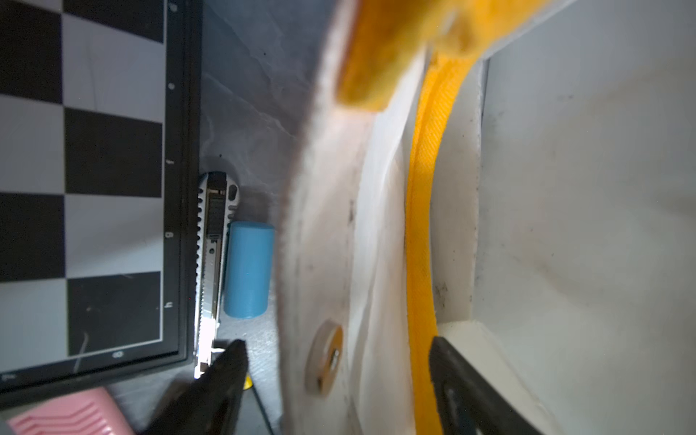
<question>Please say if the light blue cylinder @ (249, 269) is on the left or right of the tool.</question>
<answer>Left, judging by the image.</answer>
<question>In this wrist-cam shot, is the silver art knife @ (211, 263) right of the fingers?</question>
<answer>No.</answer>
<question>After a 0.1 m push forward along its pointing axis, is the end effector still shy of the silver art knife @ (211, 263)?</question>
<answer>No.</answer>
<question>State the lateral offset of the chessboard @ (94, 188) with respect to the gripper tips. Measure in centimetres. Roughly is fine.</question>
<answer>It comes to 11 cm to the left.</answer>
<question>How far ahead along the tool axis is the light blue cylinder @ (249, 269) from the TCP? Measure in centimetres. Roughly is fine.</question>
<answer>6 cm in the pointing direction.</answer>
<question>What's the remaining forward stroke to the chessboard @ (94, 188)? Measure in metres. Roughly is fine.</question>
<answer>0.04 m from the fingertips.</answer>
